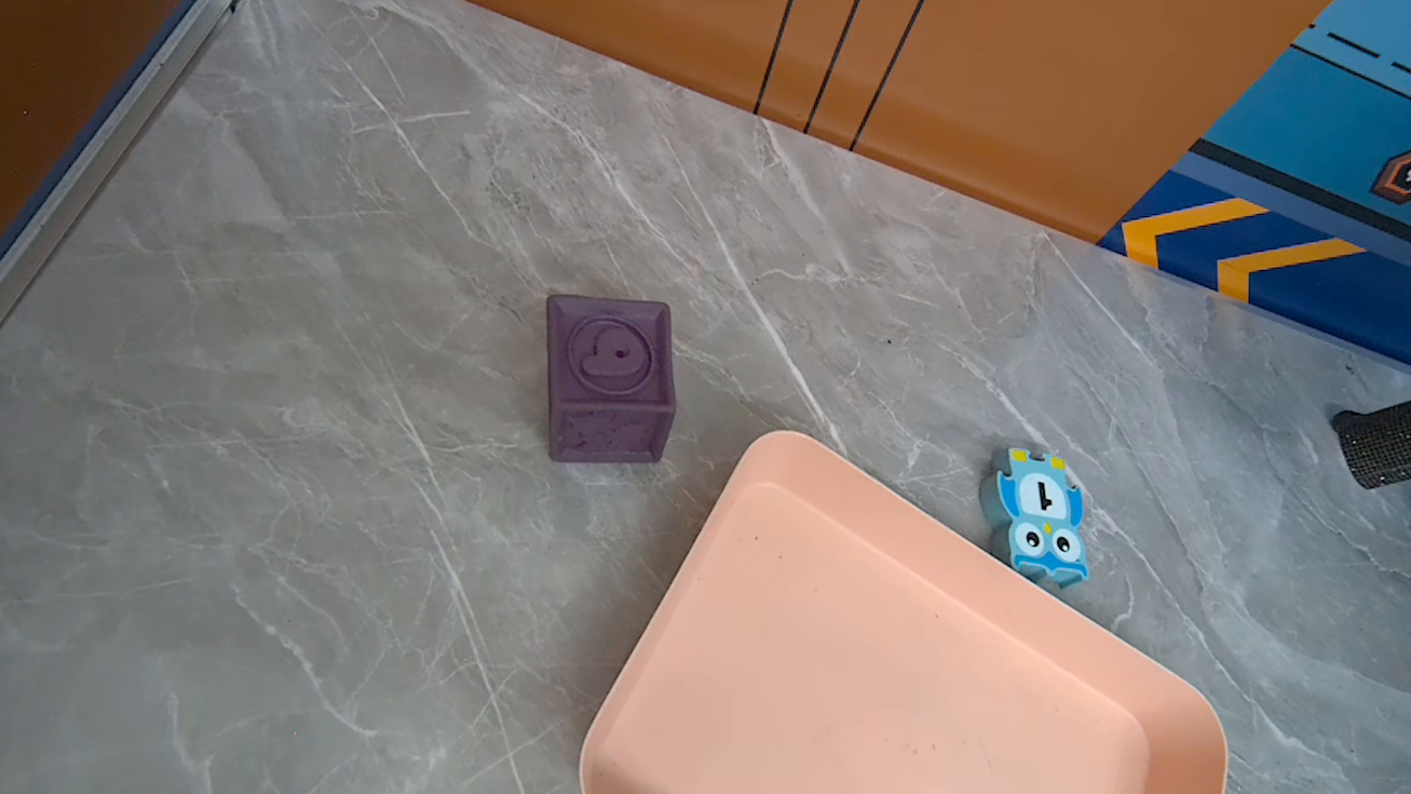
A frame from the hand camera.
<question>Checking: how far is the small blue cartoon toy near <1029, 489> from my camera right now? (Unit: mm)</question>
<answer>400</answer>
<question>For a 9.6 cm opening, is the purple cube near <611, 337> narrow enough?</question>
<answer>Yep</answer>
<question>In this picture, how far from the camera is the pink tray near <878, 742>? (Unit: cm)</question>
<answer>34.3</answer>
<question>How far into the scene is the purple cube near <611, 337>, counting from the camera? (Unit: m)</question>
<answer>0.327</answer>
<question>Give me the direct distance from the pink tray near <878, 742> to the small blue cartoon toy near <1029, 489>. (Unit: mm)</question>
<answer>156</answer>
